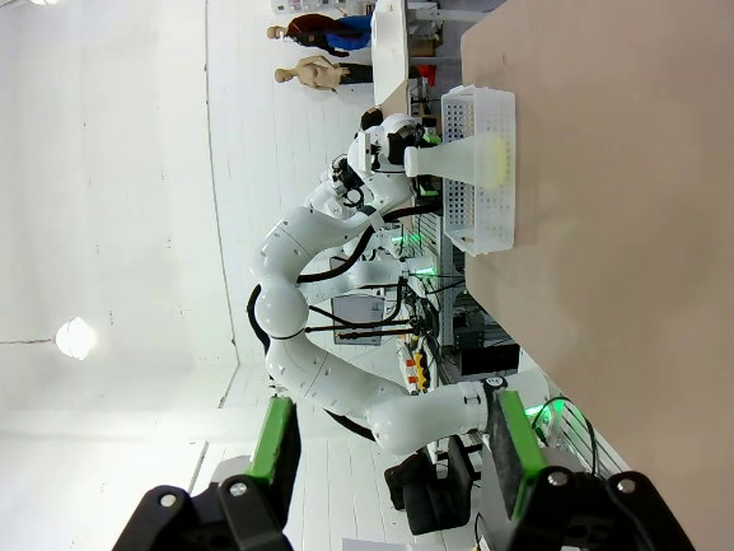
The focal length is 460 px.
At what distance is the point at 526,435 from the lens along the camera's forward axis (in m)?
0.111

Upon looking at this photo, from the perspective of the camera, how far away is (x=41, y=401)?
4.209m

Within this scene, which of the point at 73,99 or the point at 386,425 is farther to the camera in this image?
the point at 73,99

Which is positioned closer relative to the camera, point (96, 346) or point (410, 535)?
point (410, 535)

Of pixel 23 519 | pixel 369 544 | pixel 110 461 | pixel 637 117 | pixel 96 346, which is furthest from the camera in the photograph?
pixel 96 346

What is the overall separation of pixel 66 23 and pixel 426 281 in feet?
15.826

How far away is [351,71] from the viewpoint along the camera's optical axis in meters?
4.069

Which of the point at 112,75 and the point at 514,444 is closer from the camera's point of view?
the point at 514,444

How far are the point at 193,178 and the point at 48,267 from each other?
204.4 centimetres

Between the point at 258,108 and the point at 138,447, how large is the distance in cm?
349.6

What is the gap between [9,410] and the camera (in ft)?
13.000

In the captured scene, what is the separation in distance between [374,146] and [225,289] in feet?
13.694

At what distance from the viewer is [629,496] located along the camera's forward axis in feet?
0.276

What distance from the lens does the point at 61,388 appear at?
14.633ft

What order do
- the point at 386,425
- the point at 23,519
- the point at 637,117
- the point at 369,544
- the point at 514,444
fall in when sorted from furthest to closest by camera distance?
1. the point at 23,519
2. the point at 369,544
3. the point at 386,425
4. the point at 637,117
5. the point at 514,444

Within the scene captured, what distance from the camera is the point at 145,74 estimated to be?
4.040 metres

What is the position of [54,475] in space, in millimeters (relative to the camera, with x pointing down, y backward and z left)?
(1816, -3278, 2919)

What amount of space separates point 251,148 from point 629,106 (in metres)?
4.391

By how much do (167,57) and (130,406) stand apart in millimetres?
3650

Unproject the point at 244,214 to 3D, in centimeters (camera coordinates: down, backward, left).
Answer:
(-63.0, -458.7, 125.2)

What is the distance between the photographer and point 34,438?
3.664 m

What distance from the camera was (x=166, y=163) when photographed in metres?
4.325

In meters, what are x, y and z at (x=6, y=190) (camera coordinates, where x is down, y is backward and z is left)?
(-0.998, -4.009, 4.068)
